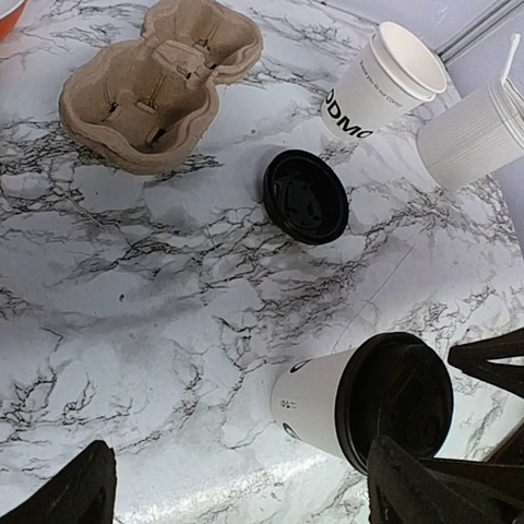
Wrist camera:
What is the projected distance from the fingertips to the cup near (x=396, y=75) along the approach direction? 0.263 m ahead.
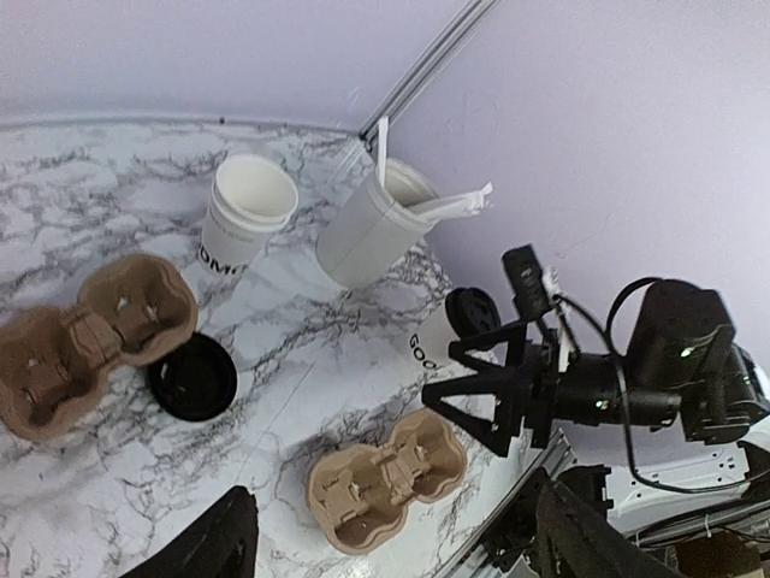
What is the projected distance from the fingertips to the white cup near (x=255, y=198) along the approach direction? 0.338 m ahead.
